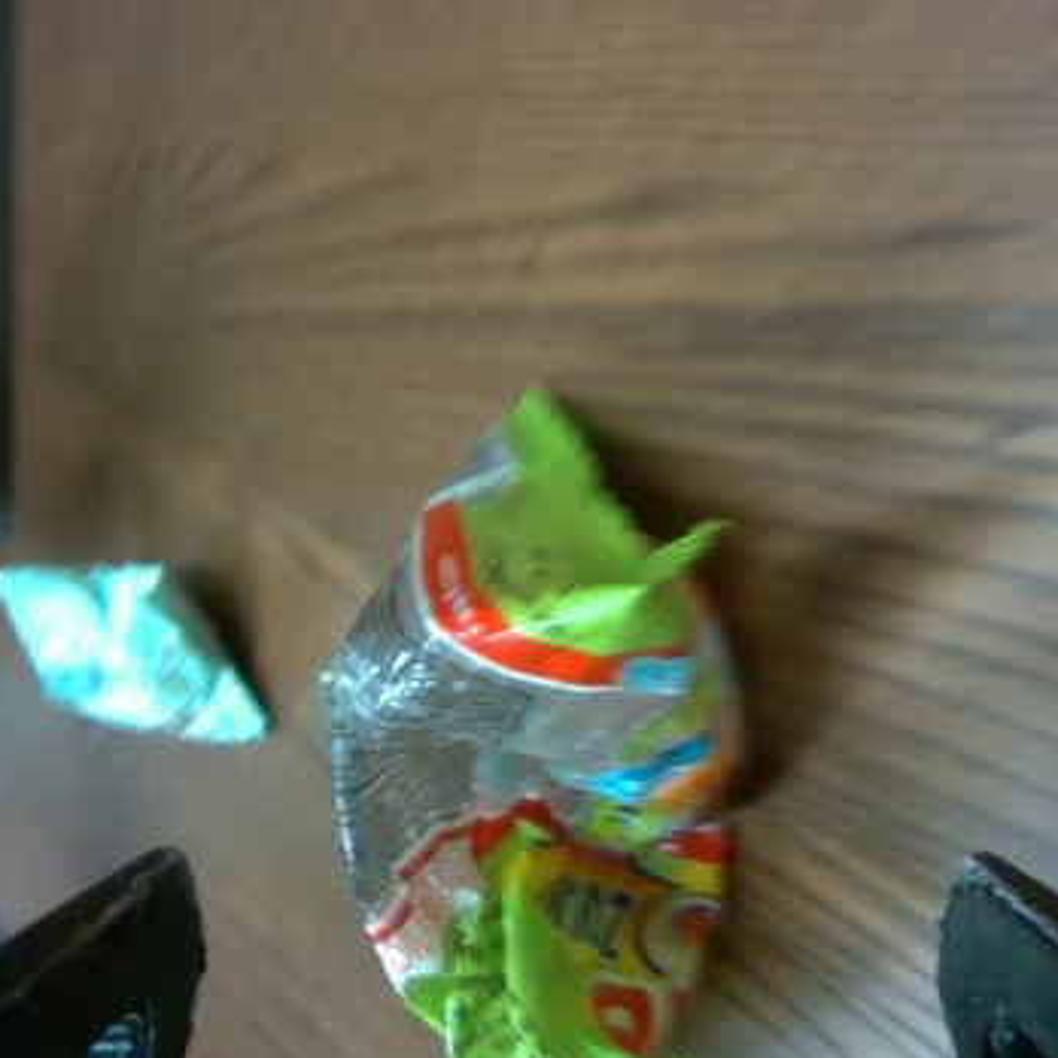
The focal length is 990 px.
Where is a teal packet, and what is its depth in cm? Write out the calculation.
Location: (120, 639)
Opposite edges: (127, 567), (127, 728)
Span in the image = 728 - 567 = 161 px
True span ~ 6.1 cm
Distance from the camera = focal length * true span / span in the image = 990 * 6.1 / 161 = 37.5 cm
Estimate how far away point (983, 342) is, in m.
0.17
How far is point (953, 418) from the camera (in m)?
0.17
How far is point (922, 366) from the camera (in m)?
0.18
